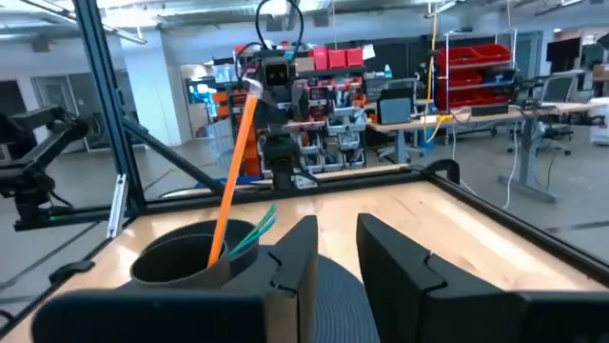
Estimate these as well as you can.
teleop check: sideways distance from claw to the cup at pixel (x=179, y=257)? Left by 12.9 cm
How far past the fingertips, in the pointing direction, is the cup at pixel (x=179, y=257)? 14.7 cm
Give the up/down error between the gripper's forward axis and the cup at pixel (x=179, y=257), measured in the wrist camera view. Down by 12.0 cm
